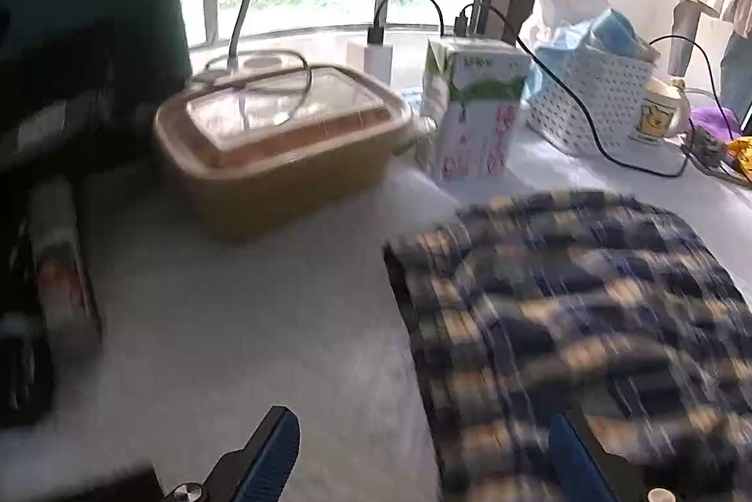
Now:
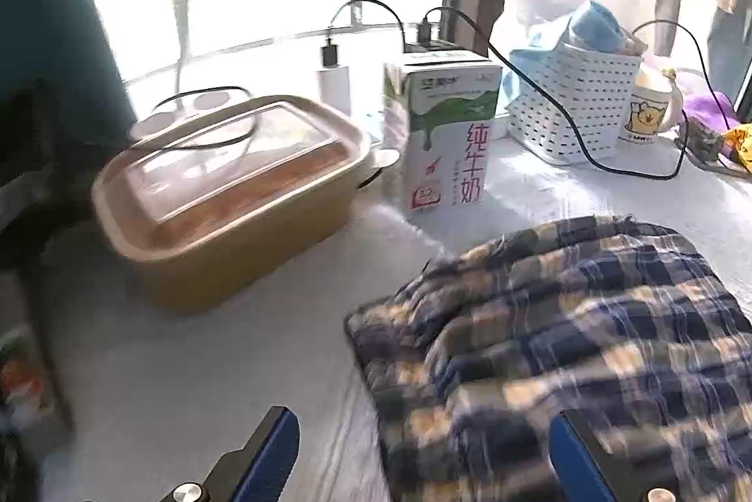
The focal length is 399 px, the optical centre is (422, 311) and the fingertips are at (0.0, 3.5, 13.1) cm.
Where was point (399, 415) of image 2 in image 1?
[433, 317]
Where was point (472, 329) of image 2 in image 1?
[495, 260]
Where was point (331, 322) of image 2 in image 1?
[368, 256]
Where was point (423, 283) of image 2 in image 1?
[455, 221]
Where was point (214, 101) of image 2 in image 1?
[266, 64]
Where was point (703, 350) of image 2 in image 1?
[696, 306]
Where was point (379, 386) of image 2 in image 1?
[417, 288]
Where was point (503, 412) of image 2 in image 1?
[521, 321]
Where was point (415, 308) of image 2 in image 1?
[448, 237]
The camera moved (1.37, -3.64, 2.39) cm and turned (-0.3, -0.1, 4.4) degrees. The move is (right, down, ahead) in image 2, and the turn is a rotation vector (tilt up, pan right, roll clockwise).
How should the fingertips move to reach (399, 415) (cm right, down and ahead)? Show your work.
In image 1: (433, 317)
Lens distortion: small
Without the rotation = (433, 317) rotated by (0.3, 0.1, -4.4) degrees = (434, 314)
Disparity in y = 314 - 415 = -101 px
Pixels from centre = 314 - 311 = 3 px
Depth = (focal length * move down - pixels from centre * move ahead) / disparity = (399 * (-3.64) - 3 * 2.39) / (-101) = (-1452.36 - 7.17) / (-101) = -1459.53 / (-101) = 14.5 cm
Right of the camera = (x - centre x) * depth / focal length = (399 - 422) * 14.5 / 399 = -0.8 cm
Down from the camera = (y - centre y) * depth / focal length = (415 - 311) * 14.5 / 399 = 3.8 cm
From the fingertips = (right, down, depth) - fingertips = (-0.8, 3.8, 14.5) - (0.0, 3.5, 13.1) = (-0.8, 0.3, 1.4) cm
Is that point where the fingertips would close? maybe
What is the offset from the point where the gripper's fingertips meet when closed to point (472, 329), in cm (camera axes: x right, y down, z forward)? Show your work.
In image 1: (495, 260)
Lens distortion: small
Without the rotation = (495, 260) rotated by (0.3, 0.1, -4.4) degrees = (492, 252)
Disparity in y = 252 - 329 = -77 px
Pixels from centre = 252 - 311 = -59 px
Depth = (focal length * move down - pixels from centre * move ahead) / disparity = (399 * (-3.64) - (-59) * 2.39) / (-77) = (-1452.36 - (-141.01)) / (-77) = -1311.35 / (-77) = 17.0 cm
Right of the camera = (x - centre x) * depth / focal length = (472 - 422) * 17.0 / 399 = 2.1 cm
Down from the camera = (y - centre y) * depth / focal length = (329 - 311) * 17.0 / 399 = 0.8 cm
From the fingertips = (right, down, depth) - fingertips = (2.1, 0.8, 17.0) - (0.0, 3.5, 13.1) = (2.1, -2.7, 3.9) cm
Is that point where the fingertips would close? no
